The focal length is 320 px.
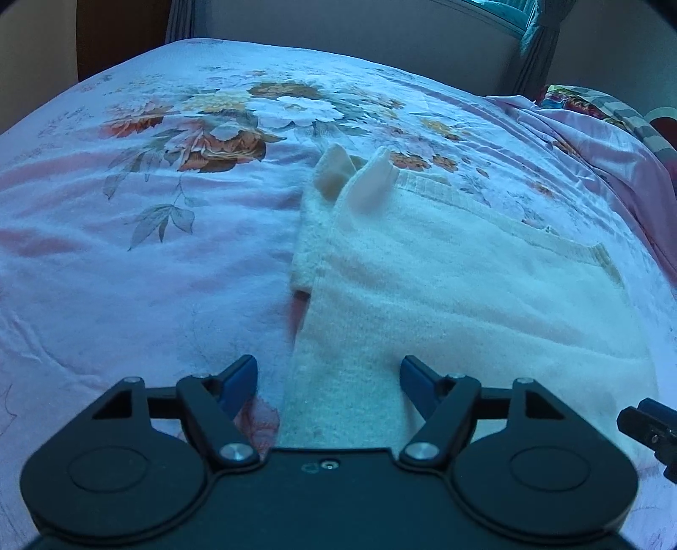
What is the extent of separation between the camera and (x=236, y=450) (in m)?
0.059

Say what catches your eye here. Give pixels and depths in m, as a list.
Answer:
- sleeve [313,229]: 0.216 m

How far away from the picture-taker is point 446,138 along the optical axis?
0.447 m

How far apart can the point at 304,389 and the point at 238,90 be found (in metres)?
0.494

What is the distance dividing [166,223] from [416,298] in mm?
192

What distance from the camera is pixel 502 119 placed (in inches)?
26.61

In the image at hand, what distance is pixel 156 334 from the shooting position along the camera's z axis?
0.160m

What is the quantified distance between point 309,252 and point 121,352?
0.131 meters

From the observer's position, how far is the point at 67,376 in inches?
5.02

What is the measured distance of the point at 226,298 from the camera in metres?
0.185

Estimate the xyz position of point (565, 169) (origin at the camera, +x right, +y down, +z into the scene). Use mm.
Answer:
(556, -276, 551)

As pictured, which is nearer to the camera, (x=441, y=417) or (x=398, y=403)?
(x=441, y=417)

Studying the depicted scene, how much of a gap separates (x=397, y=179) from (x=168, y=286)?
0.230 metres

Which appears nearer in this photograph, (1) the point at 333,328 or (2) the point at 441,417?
(2) the point at 441,417

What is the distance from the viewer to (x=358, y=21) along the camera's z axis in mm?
1229

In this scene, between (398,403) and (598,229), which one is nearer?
(398,403)

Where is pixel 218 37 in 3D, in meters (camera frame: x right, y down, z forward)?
(-0.633, -1.413, 1.285)

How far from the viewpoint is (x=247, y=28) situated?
1.259 metres
